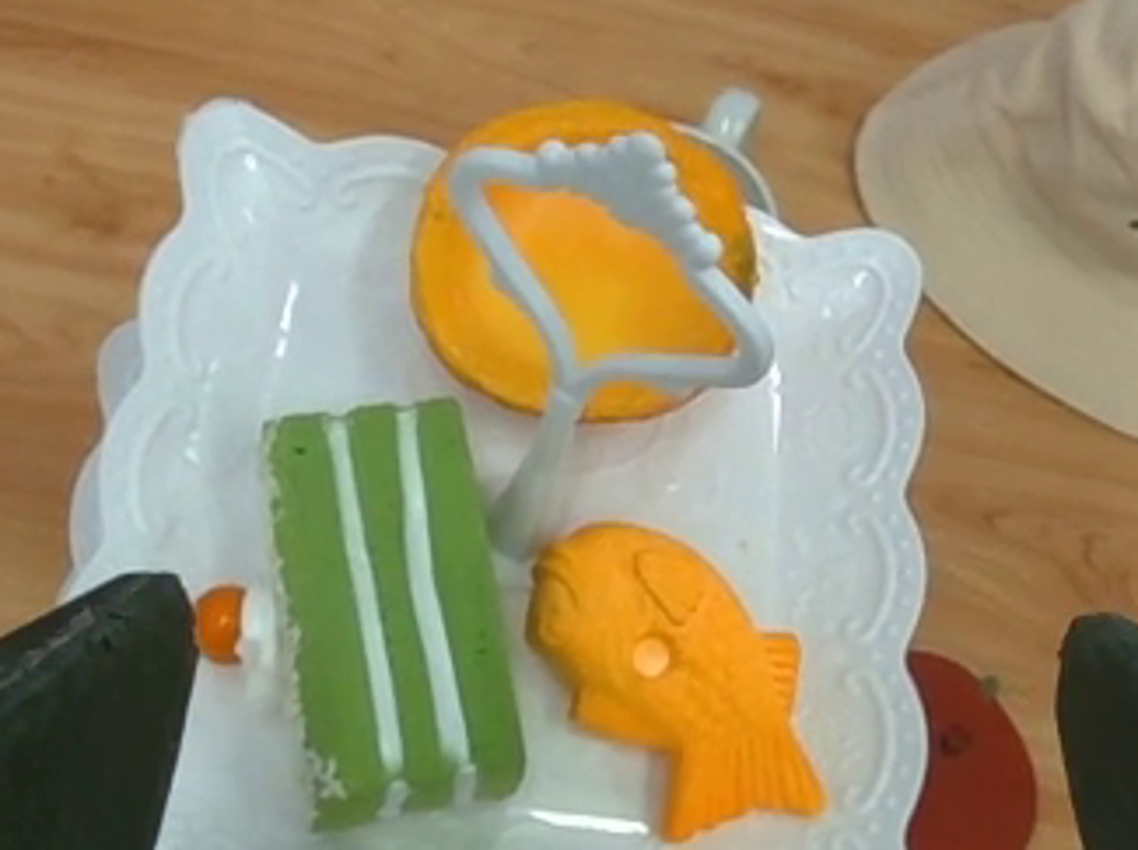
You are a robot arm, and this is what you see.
With x increasing rightward in the image, would sorting the list [the orange fish pastry near (677, 673), the green layered cake] by ascending x leave it unchanged?
Answer: no
Drawing a vertical divider line midway between the round orange pastry near (583, 260) and the green layered cake, which side of it is the green layered cake on, right or left?
Answer: left
